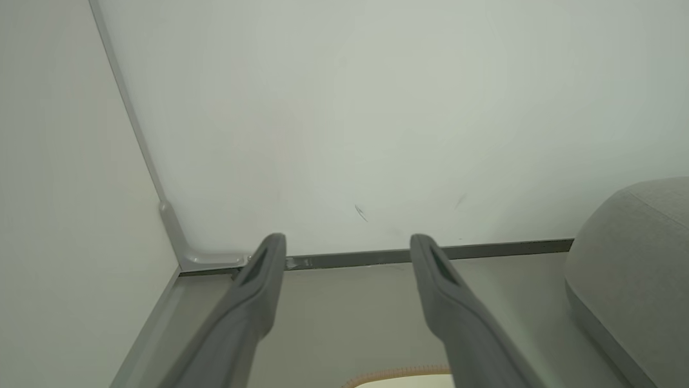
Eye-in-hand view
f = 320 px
What's the z-distance of the surface at 468,72 from the camera? Give it in centimeters.
72.1
Compared with the surface at 537,129, is the surface at 78,206 closer to the camera?
Yes
how far away is the surface at 272,93 from the surface at 489,346
Give it in centimeters.
75.5
How far does the surface at 340,190 lie from the point of view of this shot? Give it in centimeters.
84.6
What depth does the camera see the surface at 392,252 at? Give it in centimeters.
93.2
